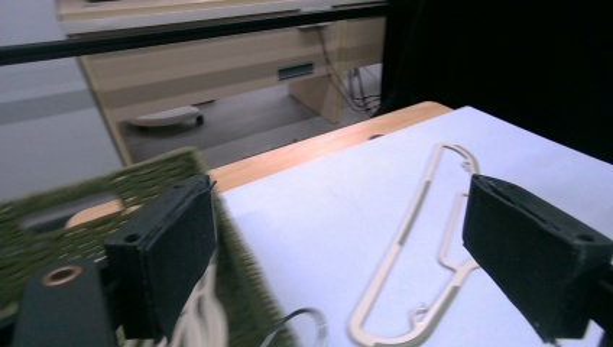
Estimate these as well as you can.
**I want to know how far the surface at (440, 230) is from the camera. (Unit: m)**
approx. 0.409 m

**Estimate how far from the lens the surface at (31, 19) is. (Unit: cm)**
approx. 100.1 cm

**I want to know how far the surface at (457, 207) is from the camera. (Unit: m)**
approx. 0.443 m

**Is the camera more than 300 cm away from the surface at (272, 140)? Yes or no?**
no

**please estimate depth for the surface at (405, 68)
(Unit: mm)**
approx. 1457 mm

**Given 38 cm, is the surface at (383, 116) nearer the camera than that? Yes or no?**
no

